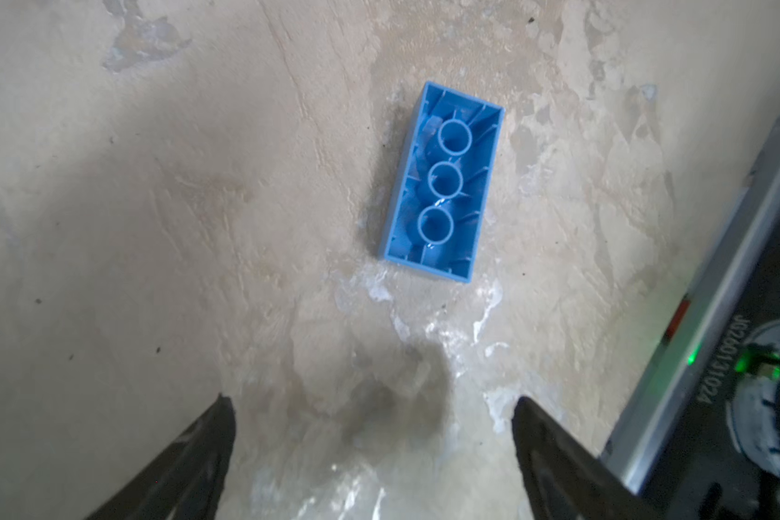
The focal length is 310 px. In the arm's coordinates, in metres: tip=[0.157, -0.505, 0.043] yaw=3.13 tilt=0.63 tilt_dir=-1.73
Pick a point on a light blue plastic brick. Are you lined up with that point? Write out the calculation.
Light blue plastic brick: pixel (444, 171)
Going straight down, the gripper lands at: (362, 384)
Offset right in the picture ≈ 0.028 m
Offset up in the picture ≈ 0.074 m
Picture right, in the arm's axes = (cos(yaw), sin(yaw)) = (cos(3.13), sin(3.13)) = (-1.000, 0.012)
Picture up, in the arm's axes = (-sin(yaw), cos(yaw)) = (-0.012, -1.000)
Move = offset right · picture right + offset up · picture up = 0.028 · (-1.000, 0.012) + 0.074 · (-0.012, -1.000) = (-0.029, -0.074) m
Goal = tip + move = (0.157, -0.505) + (-0.029, -0.074) = (0.128, -0.579) m
Distance to move = √((-0.029)² + (-0.074)²) = 0.079 m
Lined up (within 0.02 m)? 0.079 ≥ 0.02, so no
